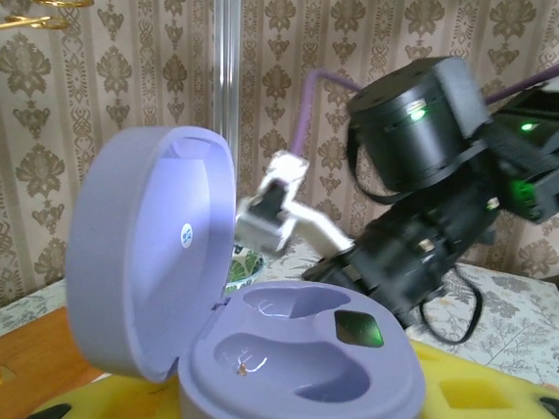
Out of point [275, 2] and the charging case at pixel [293, 376], closest to the camera is the charging case at pixel [293, 376].
The depth of point [40, 111] is fifty-two centimetres.
The camera is separated from point [556, 28] by sixty centimetres.
A straight line from point [68, 405] to the charging case at pixel [293, 376] would be four centimetres long.
The estimated depth of point [293, 215] from the camera is twenty-two centimetres.
